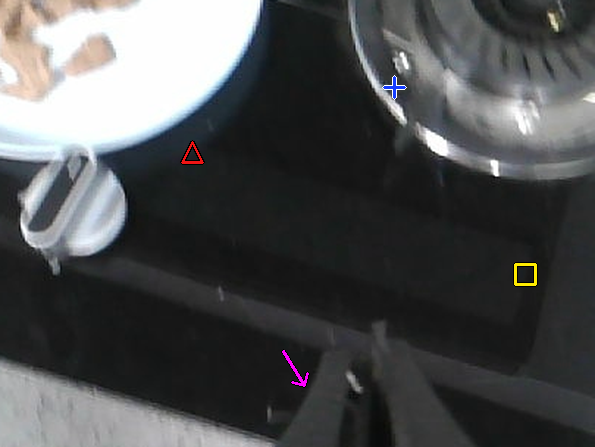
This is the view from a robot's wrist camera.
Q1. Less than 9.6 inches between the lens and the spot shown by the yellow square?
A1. no

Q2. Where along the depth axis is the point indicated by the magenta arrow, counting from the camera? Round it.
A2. ~13 inches

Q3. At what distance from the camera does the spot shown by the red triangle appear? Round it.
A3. ~14 inches

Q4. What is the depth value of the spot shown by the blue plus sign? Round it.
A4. ~14 inches

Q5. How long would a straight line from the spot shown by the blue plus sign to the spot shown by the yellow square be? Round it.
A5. ~4 inches

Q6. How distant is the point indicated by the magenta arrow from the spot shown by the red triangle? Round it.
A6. ~5 inches

